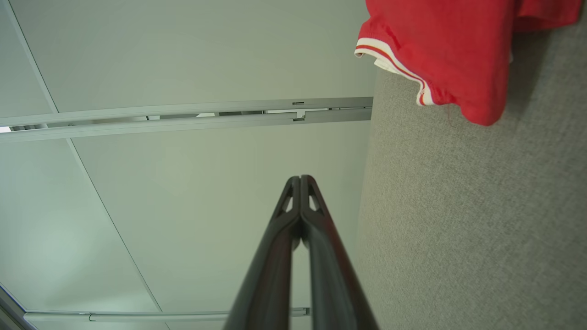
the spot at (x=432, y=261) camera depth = 0.211 m
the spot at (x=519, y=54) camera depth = 0.124 m
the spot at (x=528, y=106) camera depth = 0.122 m
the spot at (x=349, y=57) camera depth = 0.451 m
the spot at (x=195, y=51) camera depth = 0.430 m
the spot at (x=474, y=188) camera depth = 0.161 m
